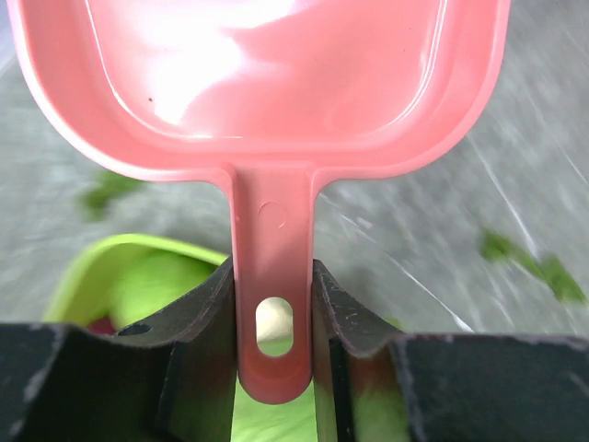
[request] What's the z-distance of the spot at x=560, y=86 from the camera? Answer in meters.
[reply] 0.371
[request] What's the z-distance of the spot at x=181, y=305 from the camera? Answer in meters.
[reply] 0.093
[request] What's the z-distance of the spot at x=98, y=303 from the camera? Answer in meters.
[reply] 0.357
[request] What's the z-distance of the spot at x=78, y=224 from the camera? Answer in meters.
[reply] 0.409
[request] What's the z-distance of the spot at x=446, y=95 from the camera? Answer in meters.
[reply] 0.120
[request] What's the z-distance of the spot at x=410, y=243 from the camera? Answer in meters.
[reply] 0.370
